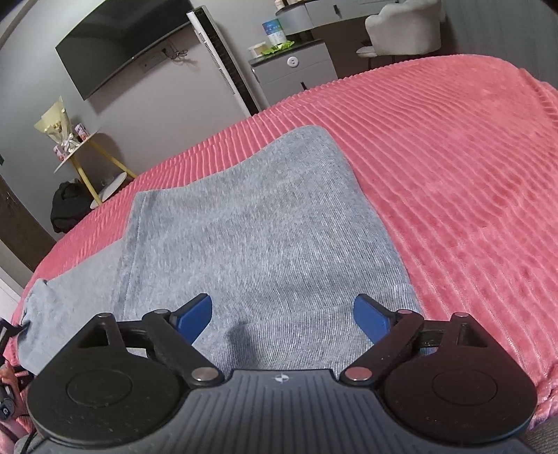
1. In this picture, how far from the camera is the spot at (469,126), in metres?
0.229
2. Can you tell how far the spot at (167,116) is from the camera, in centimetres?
154.8
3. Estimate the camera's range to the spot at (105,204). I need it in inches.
22.4
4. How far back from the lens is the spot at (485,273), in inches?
5.2
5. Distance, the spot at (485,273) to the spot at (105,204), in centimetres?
75.2
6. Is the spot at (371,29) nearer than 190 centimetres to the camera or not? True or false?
true
